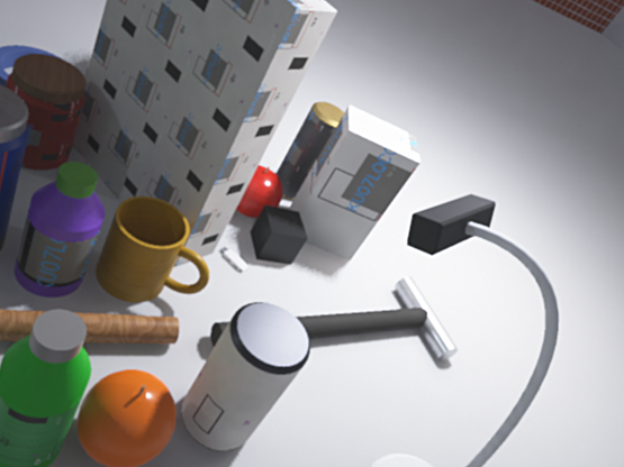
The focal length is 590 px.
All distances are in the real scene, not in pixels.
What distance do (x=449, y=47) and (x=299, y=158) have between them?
3.866 ft

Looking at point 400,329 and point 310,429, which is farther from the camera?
point 400,329

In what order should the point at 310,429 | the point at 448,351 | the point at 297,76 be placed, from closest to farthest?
1. the point at 297,76
2. the point at 310,429
3. the point at 448,351

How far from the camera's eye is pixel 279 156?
87.3cm

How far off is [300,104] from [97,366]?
646mm

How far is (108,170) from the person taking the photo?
651 mm

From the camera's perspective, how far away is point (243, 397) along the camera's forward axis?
0.445 meters

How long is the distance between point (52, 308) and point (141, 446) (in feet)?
0.560

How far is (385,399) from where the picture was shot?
62.2cm

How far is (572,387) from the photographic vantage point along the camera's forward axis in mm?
790

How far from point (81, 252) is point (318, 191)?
0.292 m

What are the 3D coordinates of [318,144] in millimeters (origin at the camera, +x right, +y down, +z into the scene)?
(8, -113, 743)

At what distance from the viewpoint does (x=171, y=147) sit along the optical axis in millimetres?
577

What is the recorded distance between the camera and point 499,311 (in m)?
0.843

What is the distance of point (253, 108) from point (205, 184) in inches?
3.80

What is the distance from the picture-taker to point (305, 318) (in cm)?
61.7

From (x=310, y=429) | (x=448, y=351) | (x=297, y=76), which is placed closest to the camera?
(x=297, y=76)

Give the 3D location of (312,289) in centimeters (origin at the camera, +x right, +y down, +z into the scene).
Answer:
(0.0, 6.5, 69.4)

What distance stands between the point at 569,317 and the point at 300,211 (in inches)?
19.15

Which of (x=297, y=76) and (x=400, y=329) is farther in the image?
(x=400, y=329)

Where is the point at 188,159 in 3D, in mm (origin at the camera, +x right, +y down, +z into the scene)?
(-119, -71, 566)

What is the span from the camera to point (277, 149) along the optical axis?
884 millimetres

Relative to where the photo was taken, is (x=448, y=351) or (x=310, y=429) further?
(x=448, y=351)
